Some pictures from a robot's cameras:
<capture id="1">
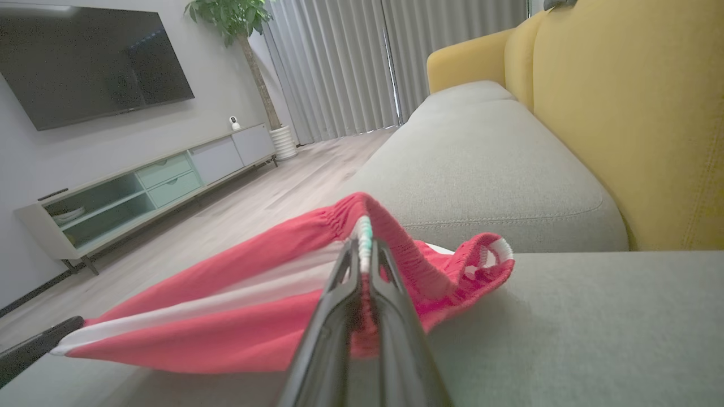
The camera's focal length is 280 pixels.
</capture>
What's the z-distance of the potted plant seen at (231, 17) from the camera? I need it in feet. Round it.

9ft.

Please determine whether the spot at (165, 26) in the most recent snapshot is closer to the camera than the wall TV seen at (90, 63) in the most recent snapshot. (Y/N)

N.

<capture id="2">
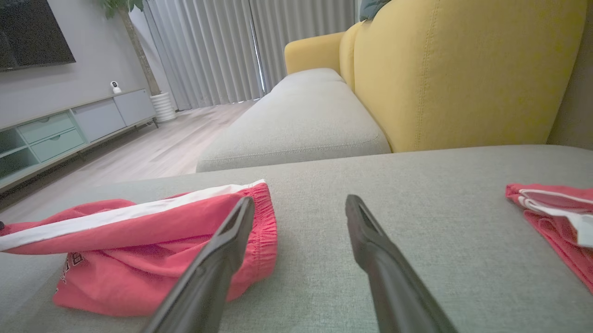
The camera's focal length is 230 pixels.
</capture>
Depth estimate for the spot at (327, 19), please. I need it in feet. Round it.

10ft.

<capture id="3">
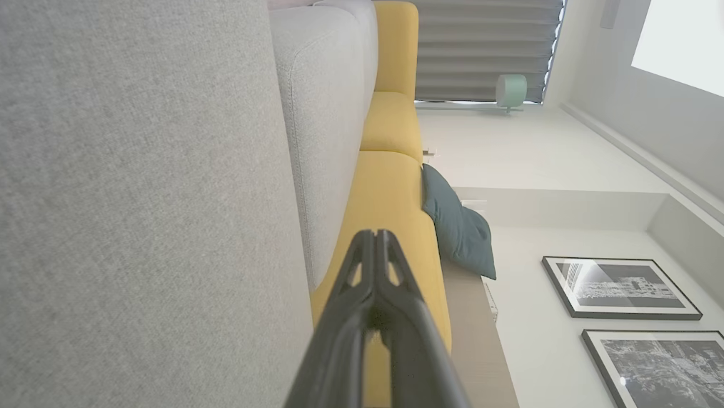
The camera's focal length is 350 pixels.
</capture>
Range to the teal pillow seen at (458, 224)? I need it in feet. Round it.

5ft.

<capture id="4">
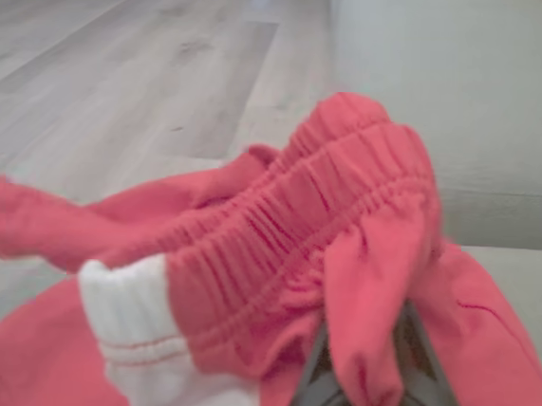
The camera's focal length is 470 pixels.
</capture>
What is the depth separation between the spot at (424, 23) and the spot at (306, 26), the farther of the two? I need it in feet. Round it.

4ft.

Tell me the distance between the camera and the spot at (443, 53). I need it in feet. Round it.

2ft.

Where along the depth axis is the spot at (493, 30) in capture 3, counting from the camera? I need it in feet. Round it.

11ft.

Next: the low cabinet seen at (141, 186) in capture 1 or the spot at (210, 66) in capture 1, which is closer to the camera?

The low cabinet seen at (141, 186) in capture 1.

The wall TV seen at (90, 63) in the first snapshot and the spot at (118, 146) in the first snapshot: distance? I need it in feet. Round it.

2ft.

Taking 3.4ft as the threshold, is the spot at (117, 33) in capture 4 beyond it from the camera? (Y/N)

Y.

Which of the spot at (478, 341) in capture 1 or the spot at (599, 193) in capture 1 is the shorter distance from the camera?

The spot at (478, 341) in capture 1.

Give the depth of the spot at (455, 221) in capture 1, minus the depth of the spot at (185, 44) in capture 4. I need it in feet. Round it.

-5ft.

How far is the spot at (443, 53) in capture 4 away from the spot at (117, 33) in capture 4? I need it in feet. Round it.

5ft.

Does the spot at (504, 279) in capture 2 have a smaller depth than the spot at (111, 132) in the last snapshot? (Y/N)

Y.

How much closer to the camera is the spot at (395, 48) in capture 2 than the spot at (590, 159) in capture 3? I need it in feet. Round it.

6ft.

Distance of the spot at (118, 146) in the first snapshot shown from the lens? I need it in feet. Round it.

7ft.

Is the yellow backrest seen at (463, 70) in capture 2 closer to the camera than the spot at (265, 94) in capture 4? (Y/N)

Y.

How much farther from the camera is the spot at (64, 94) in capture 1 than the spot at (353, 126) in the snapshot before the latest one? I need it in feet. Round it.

2ft.

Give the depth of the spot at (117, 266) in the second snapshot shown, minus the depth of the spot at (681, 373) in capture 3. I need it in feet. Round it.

-4ft.

